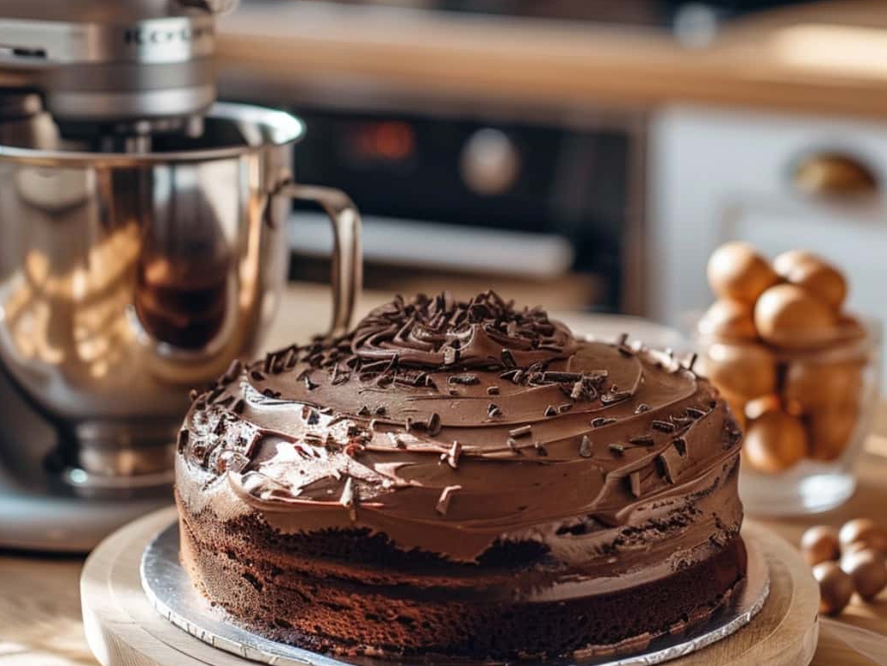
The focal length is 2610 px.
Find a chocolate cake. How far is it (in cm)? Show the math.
Pixel: (462, 491)
Endpoints: (177, 483), (735, 495)
Span in the image = √((735 − 177)² + (495 − 483)²) = 558 px
Physical span ≈ 23.7 cm
Depth = focal length × physical span ÷ span in the image = 2610 × 23.7 ÷ 558 = 110.9 cm
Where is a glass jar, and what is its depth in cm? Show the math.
Pixel: (798, 413)
Endpoints: (792, 350), (804, 511)
Span in the image = √((804 − 792)² + (511 − 350)²) = 161 px
Physical span ≈ 8.2 cm
Depth = focal length × physical span ÷ span in the image = 2610 × 8.2 ÷ 161 = 132.9 cm
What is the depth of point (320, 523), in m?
1.093
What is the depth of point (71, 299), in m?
1.284
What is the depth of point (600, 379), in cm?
114.3
